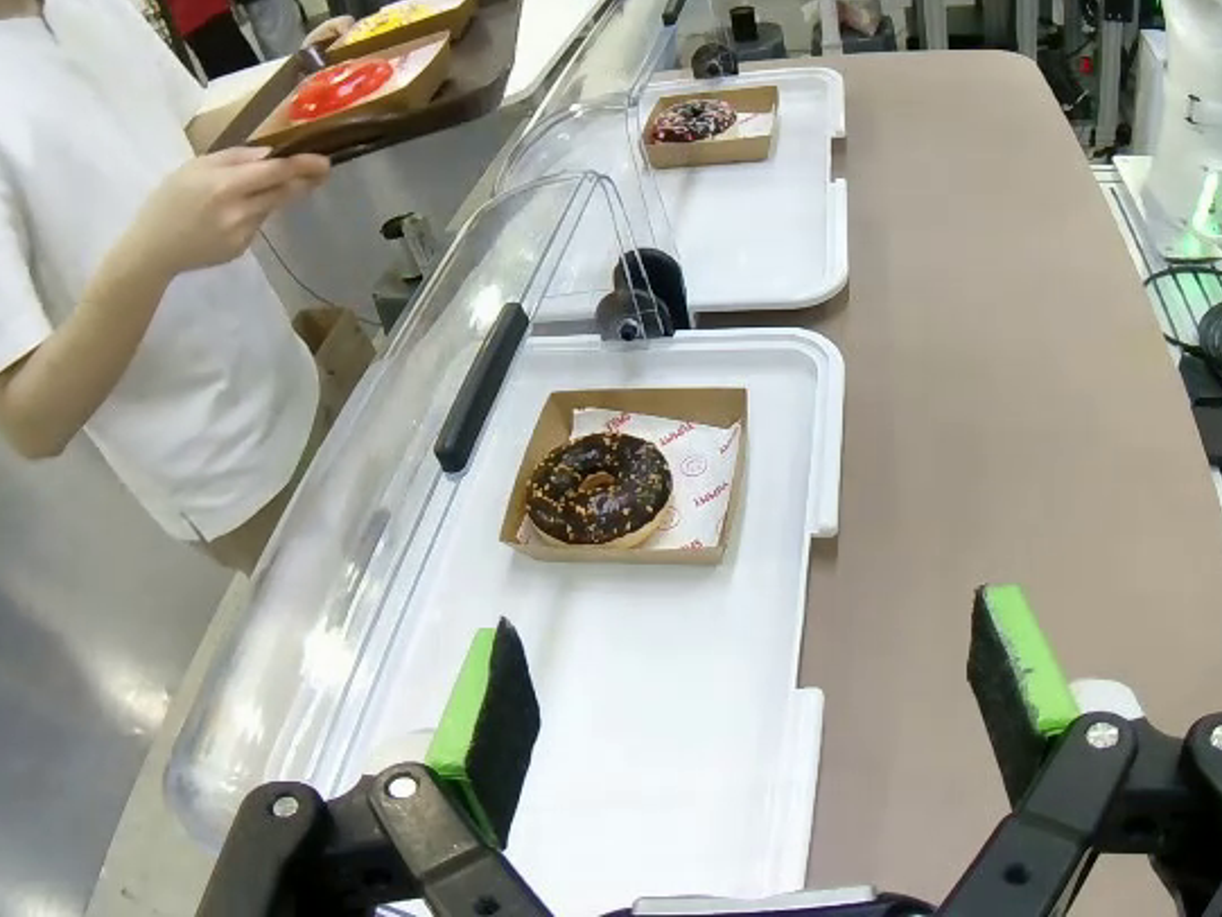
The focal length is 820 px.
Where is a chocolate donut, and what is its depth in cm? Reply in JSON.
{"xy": [599, 488], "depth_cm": 50.9}
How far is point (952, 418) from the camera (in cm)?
53.9
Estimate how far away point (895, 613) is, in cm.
44.3
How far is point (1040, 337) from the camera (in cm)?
57.7
